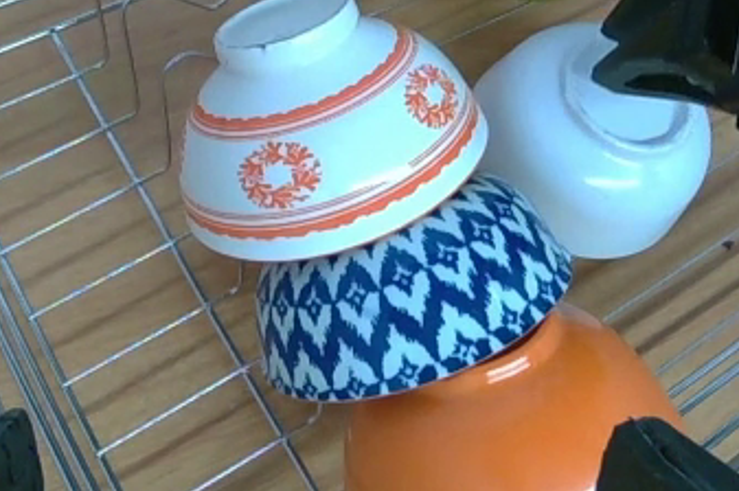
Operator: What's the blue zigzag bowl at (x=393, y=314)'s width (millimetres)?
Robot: 45 mm
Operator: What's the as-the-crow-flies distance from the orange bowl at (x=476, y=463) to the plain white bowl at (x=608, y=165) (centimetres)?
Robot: 15.2 cm
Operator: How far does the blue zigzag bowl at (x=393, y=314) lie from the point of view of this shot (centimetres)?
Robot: 26.0 cm
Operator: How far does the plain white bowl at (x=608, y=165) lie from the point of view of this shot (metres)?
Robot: 0.350 m
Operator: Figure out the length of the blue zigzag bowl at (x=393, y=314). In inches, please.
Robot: 4.2 in
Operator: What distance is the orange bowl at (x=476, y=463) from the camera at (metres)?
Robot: 0.248 m
